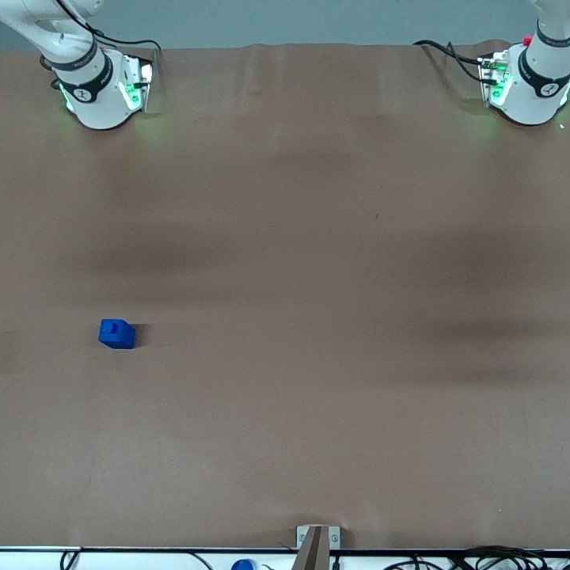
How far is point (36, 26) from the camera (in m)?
1.024
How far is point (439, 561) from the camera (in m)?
0.961
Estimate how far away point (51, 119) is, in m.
1.305
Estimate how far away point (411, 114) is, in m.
1.296
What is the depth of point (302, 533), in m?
0.963
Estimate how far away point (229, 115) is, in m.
1.302
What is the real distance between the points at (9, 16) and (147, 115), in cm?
37.0
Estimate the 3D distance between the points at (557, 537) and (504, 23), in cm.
230.6
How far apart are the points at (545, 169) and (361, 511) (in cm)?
86.8
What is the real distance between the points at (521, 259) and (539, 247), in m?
0.054
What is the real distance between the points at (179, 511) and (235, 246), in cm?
55.6
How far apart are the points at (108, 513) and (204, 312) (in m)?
0.426
